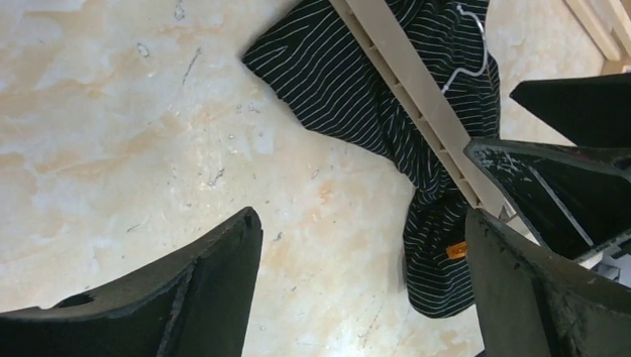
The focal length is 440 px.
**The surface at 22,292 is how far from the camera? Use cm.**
~19.1 cm

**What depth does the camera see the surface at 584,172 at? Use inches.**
~7.3 in

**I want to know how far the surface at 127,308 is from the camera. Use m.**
~0.072 m

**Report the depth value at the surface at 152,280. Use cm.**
~9.0 cm

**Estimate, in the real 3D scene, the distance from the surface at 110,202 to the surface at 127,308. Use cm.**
~14.5 cm

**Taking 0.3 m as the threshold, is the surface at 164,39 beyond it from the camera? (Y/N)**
N

